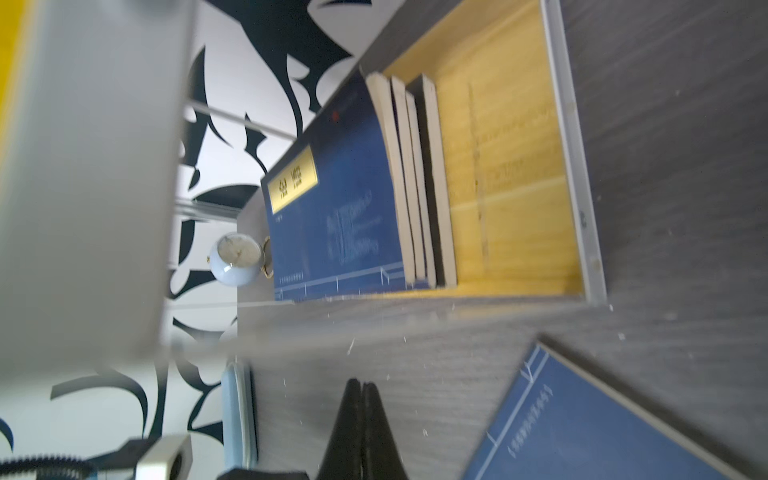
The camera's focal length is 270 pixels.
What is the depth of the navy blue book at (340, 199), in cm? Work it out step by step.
Physical size ≈ 14.2 cm
Edge pixels: (328, 100), (352, 294)
Size in the image = √((352 - 328)² + (294 - 100)²) = 195 px
Depth = focal length × physical size / size in the image = 270 × 14.2 / 195 = 19.7 cm
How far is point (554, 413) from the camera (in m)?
0.157
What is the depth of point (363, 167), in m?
0.185
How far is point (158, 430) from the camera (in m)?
0.554
